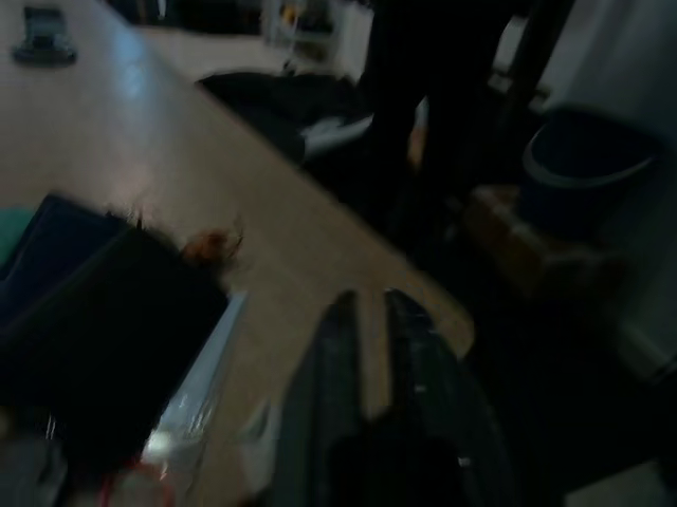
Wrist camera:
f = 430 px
Relative to the camera, the point at 81,335 sits at a depth of 7.0 inches.
Relative to the camera, the point at 258,190 sits at a depth of 13.4 inches.
Relative to the camera, the point at 221,475 sits at a depth of 6.7 inches.
